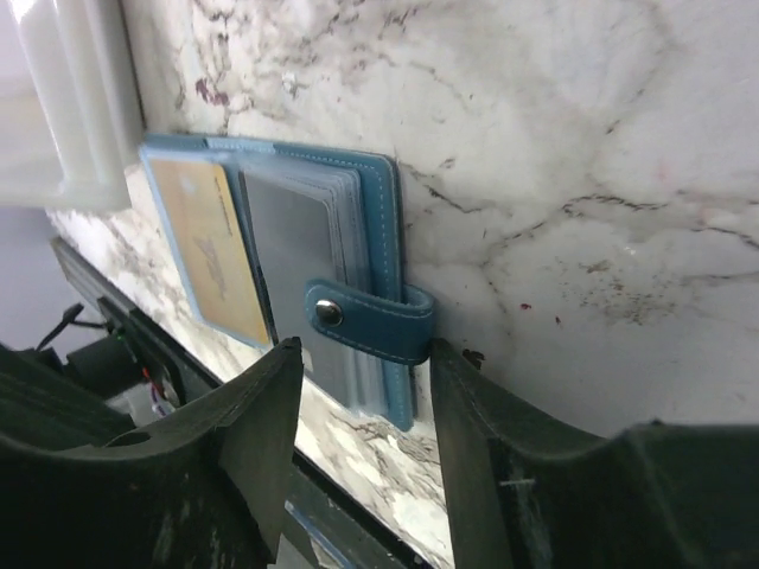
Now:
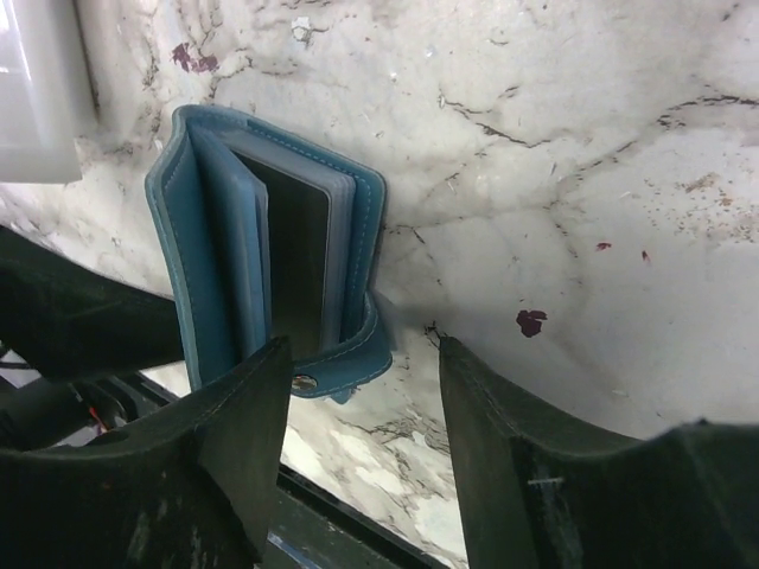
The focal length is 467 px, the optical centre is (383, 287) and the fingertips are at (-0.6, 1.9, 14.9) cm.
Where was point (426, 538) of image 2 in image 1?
[402, 527]
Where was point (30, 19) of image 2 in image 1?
[83, 56]
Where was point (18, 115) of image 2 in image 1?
[77, 147]
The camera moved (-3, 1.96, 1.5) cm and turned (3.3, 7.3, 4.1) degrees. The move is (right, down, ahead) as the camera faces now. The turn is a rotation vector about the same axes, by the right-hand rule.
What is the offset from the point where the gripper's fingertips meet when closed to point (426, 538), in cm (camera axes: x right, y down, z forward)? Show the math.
In image 1: (402, 527)
Lens distortion: small
Corrected for the turn = (402, 527) rotated by (-3.3, -7.3, -4.1) degrees = (361, 562)
Shift in x = 361 - 426 = -65 px
Pixels from centre = 361 - 383 = -22 px
Depth = (focal length * move right - pixels from centre * move ahead) / shift = (467 * (-3) - (-22) * 1.5) / (-65) = (-1401 - (-33)) / (-65) = -1368 / (-65) = 21.0 cm
Right of the camera ≈ 2.0 cm
Down from the camera ≈ 11.4 cm
From the fingertips = (right, down, depth) - fingertips = (2.0, 11.4, 21.0) - (-0.6, 1.9, 14.9) = (2.6, 9.5, 6.1) cm
Between the fingers? no
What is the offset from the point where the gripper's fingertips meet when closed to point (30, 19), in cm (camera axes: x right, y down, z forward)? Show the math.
In image 1: (83, 56)
Lens distortion: small
Corrected for the turn = (83, 56) rotated by (-3.3, -7.3, -4.1) degrees = (-16, 93)
Shift in y = 93 - 19 = 74 px
Pixels from centre = 93 - 287 = -194 px
Depth = (focal length * move down - pixels from centre * move ahead) / shift = (467 * 1.96 - (-194) * 1.5) / 74 = (915.32 - (-291)) / 74 = 1206.32 / 74 = 16.3 cm
Right of the camera ≈ -12.5 cm
Down from the camera ≈ -9.5 cm
From the fingertips = (right, down, depth) - fingertips = (-12.5, -9.5, 16.3) - (-0.6, 1.9, 14.9) = (-11.9, -11.4, 1.4) cm
Between the fingers? no
